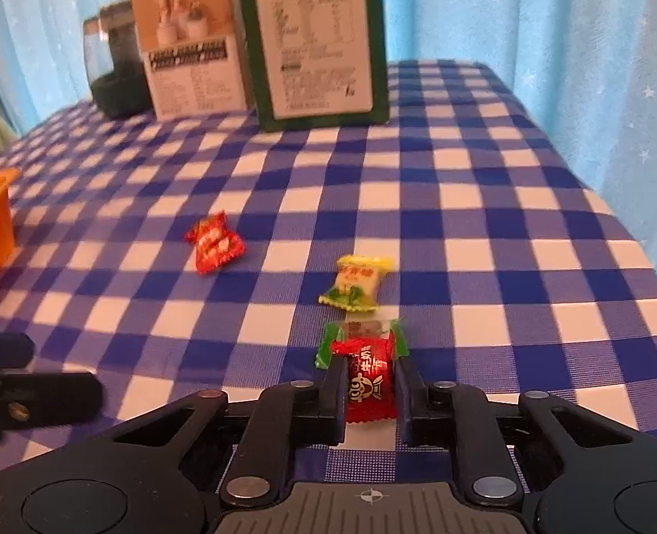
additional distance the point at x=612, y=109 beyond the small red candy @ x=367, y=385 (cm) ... 40.1
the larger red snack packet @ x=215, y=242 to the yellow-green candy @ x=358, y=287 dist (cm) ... 10.1
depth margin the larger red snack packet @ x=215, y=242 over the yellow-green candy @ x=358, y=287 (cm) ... 4.1
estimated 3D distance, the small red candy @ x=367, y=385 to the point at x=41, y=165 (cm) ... 54.1
